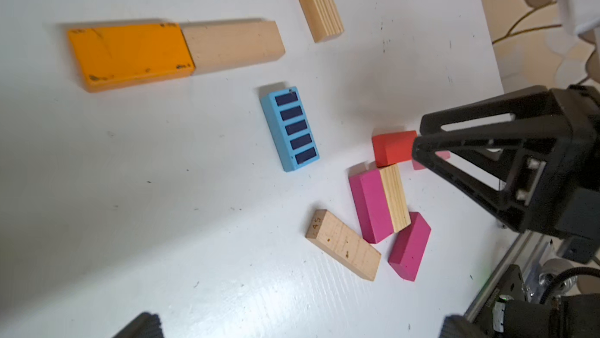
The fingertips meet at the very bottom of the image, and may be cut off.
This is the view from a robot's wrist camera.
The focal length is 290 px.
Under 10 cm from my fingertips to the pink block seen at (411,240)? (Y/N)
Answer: N
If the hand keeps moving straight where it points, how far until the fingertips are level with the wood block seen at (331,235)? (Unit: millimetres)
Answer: 117
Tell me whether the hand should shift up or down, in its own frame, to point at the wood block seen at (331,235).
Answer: down
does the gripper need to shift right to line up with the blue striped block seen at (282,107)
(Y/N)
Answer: N
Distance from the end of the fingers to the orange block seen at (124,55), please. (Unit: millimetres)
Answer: 159
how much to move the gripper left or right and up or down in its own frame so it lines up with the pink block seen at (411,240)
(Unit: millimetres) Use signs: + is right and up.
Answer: [108, -104]
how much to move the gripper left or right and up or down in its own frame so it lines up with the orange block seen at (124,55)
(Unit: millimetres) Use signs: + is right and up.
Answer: [-98, 67]
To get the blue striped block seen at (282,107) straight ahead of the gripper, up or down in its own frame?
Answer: up
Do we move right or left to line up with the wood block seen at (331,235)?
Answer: right
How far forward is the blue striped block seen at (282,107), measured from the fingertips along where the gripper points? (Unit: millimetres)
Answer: 150
